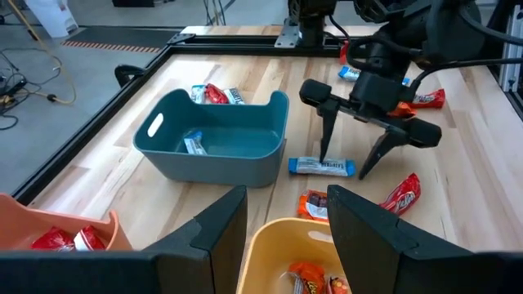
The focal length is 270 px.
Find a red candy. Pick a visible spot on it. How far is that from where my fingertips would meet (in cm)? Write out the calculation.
Where the fingertips would meet: pixel (288, 195), depth ≈ 11.0 cm
Red candy: pixel (405, 194), depth ≈ 32.1 cm
Ahead = object depth - fingertip depth = 32.1 - 11.0 = 21.1 cm
Right of the fingertips ≈ 16.3 cm
Down from the fingertips ≈ 3.6 cm
Total distance = √(ahead² + right² + down²) = √(21.1² + 16.3² + 3.6²) = 26.9 cm
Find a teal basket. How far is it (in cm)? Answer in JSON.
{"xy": [242, 129], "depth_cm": 45.2}
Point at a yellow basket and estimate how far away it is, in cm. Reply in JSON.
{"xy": [292, 240], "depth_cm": 26.5}
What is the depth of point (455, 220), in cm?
31.5
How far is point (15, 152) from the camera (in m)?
1.812
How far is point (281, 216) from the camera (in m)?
0.341
